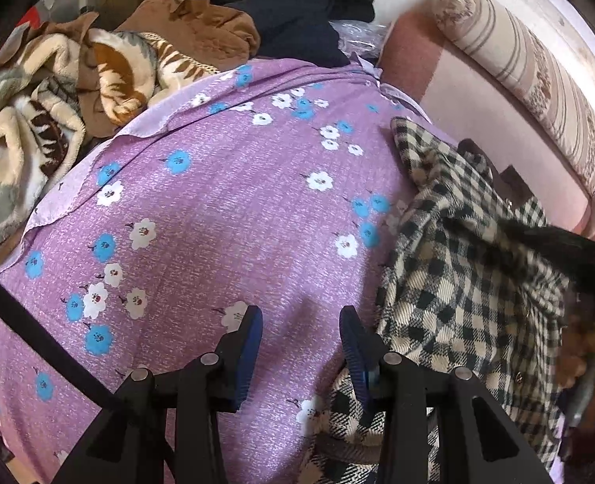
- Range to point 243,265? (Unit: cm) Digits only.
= 15.7
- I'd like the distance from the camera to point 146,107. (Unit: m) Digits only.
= 0.193
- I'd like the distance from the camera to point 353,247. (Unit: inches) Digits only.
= 7.3
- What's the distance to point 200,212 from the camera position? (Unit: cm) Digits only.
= 16.8
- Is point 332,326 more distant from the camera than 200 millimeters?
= No.
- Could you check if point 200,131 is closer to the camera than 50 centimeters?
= Yes.
